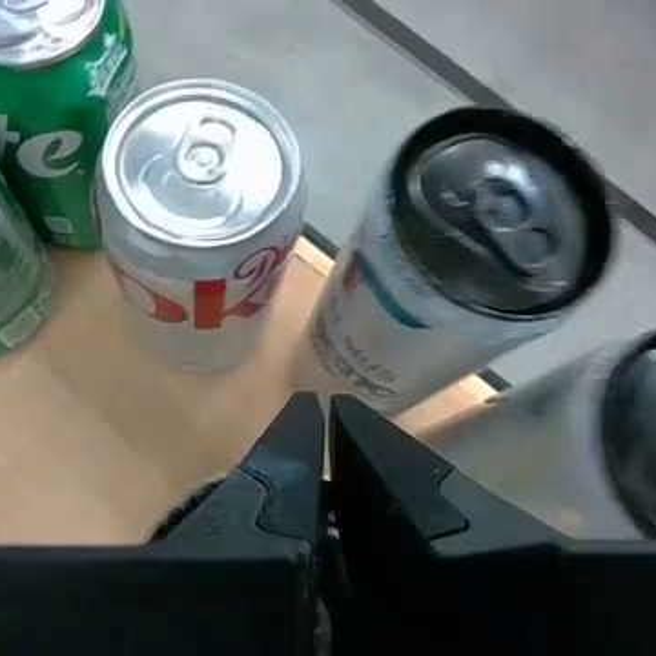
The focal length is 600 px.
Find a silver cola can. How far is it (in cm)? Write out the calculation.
Pixel: (201, 188)
Edge pixels: (101, 225), (301, 225)
Size in pixels = 301 - 101 = 200 px
True size: about 5.7 cm
Depth = focal length * true size / size in pixels = 600 * 5.7 / 200 = 17.1 cm
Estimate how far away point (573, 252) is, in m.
0.13
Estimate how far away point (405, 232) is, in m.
0.13
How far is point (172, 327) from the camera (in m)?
0.20
